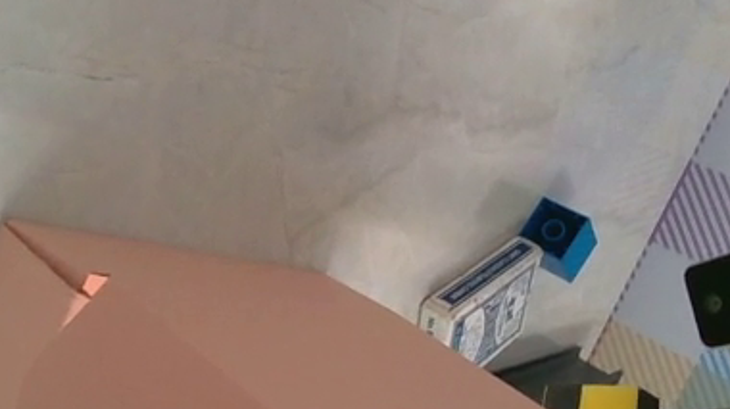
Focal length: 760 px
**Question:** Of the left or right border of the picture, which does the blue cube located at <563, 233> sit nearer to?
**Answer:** right

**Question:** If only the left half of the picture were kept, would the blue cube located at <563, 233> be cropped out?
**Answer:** yes

